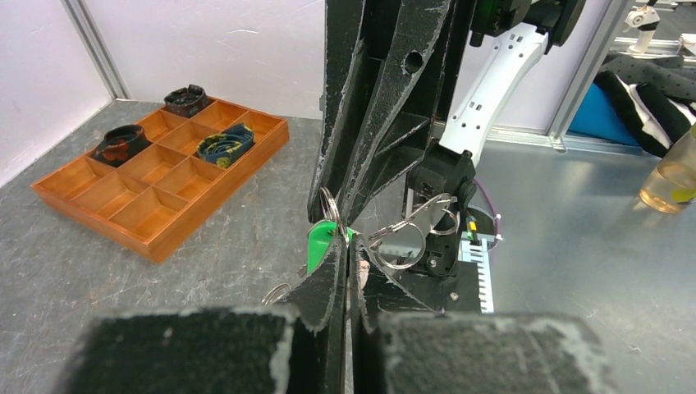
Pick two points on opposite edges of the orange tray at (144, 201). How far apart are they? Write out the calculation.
Actual span ~ 35.9 cm
Edges: (89, 227), (273, 116)
Apparent span = sqrt((273 - 89)**2 + (227 - 116)**2) = 215 px
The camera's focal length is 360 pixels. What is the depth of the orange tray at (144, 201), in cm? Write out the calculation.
Depth = focal length * actual span / apparent span = 360 * 35.9 / 215 = 60.1 cm
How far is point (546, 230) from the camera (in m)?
0.567
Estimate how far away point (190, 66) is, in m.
0.791
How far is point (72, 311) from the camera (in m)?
0.461
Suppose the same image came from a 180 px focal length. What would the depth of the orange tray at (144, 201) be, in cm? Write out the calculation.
Depth = focal length * actual span / apparent span = 180 * 35.9 / 215 = 30.1 cm
